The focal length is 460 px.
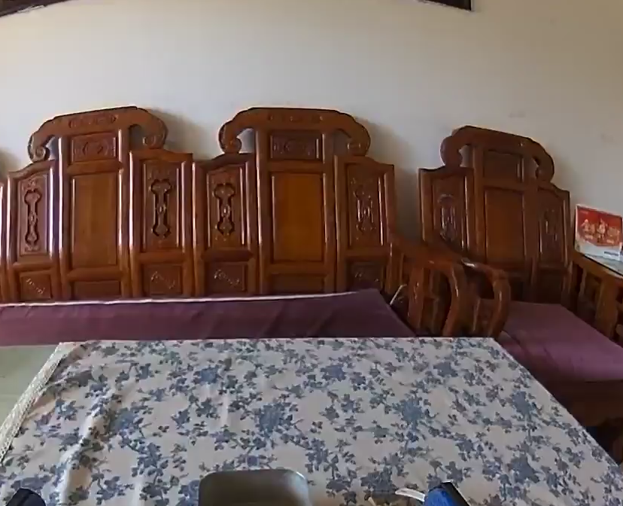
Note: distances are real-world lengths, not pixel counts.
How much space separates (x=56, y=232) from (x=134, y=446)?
117.3 centimetres

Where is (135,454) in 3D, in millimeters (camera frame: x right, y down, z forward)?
(-236, 269, 550)

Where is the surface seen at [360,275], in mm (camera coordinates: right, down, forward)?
(173, 77, 1627)

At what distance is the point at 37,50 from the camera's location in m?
1.413

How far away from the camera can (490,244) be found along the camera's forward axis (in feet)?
5.567

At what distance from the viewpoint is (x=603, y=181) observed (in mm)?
1813

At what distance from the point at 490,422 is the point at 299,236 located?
1019mm

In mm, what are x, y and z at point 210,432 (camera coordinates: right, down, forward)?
(-144, 258, 621)

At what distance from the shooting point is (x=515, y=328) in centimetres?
134.3

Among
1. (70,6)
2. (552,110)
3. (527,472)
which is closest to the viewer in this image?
(527,472)

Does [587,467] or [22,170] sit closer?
[587,467]

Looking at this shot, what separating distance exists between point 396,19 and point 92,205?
4.292 feet

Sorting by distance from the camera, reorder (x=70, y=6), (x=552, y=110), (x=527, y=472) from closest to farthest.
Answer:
(x=527, y=472) < (x=70, y=6) < (x=552, y=110)

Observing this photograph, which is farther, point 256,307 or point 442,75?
point 442,75

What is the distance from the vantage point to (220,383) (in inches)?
29.94

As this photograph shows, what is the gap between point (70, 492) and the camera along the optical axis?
1.497 ft

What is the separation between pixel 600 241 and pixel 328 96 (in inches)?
50.23

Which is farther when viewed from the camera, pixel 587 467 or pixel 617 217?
pixel 617 217

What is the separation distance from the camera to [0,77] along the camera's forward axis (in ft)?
4.607

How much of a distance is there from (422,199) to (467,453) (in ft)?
3.860

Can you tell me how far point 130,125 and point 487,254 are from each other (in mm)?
1374

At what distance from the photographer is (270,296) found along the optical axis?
1535 millimetres

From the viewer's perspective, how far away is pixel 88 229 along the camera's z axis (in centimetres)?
149.3
